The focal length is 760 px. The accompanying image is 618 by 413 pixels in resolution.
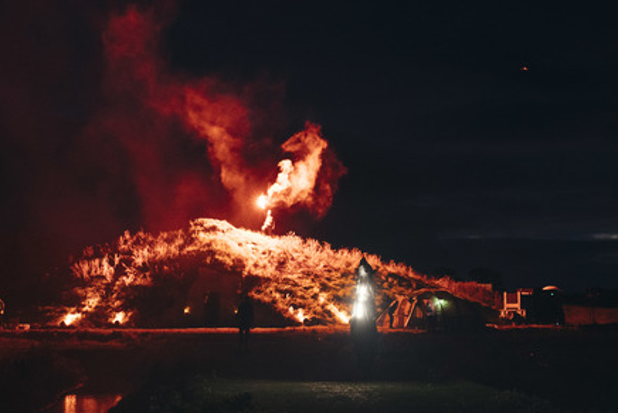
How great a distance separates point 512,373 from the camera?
99.9 ft

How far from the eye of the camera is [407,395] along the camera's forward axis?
75.7ft

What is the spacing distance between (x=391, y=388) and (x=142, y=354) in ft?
60.1

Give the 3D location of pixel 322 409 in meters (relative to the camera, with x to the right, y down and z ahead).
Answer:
(0.36, 5.43, 20.42)

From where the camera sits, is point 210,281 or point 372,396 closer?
point 372,396

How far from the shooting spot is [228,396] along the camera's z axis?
22337mm

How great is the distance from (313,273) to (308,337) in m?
22.4

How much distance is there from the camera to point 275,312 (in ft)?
186

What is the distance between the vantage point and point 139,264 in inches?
2535

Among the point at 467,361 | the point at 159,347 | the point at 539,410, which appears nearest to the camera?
the point at 539,410

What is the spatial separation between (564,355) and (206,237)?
3933 cm

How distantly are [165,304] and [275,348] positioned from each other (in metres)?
22.4

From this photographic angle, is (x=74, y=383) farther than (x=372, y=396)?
Yes

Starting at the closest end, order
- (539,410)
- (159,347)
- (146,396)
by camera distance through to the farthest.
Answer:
(539,410), (146,396), (159,347)

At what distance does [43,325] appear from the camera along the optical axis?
179 ft

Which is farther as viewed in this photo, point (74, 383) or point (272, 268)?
point (272, 268)

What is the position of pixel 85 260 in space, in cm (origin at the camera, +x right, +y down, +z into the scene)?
(-1985, 480, 6737)

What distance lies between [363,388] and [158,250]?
4380 centimetres

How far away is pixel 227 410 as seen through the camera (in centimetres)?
2001

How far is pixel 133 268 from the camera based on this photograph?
6379cm

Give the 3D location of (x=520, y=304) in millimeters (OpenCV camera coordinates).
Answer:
(16130, 7451, 58186)

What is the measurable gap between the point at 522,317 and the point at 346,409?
39579 millimetres

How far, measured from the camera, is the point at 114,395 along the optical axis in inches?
1248
